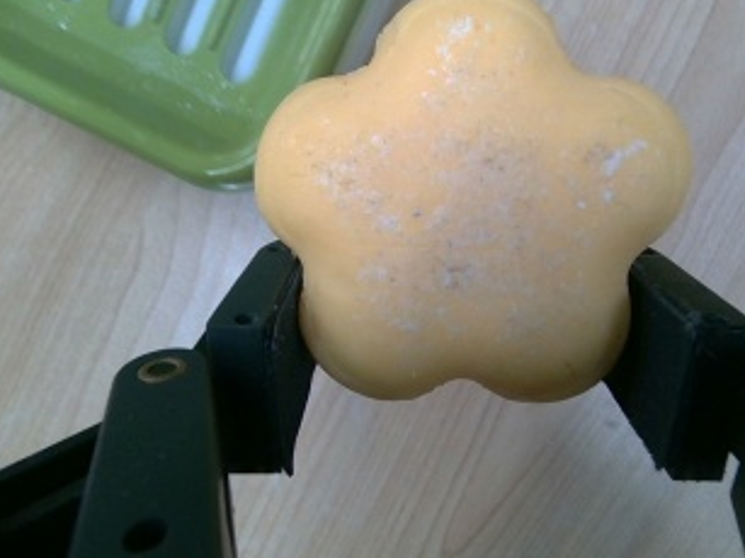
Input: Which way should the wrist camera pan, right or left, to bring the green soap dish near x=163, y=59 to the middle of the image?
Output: left
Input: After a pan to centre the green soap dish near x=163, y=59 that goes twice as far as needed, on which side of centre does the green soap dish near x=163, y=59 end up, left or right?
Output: right
